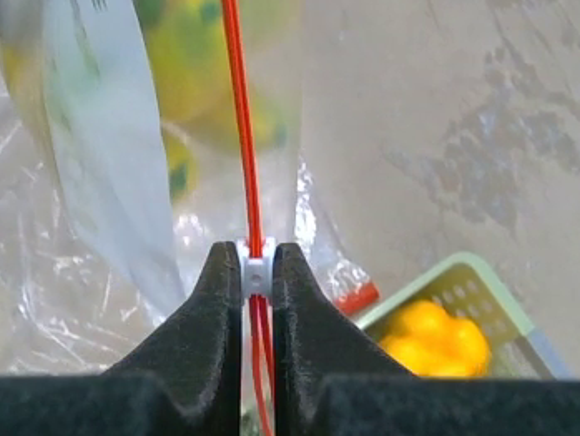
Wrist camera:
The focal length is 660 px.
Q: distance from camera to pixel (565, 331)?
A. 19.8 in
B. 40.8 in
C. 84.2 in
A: A
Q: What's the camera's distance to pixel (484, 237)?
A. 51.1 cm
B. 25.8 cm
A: A
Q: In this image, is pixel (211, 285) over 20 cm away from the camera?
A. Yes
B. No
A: B
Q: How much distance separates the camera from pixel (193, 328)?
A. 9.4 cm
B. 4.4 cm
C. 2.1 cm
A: A
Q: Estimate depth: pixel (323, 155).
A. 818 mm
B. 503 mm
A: B
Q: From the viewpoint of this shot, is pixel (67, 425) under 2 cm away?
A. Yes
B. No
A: B
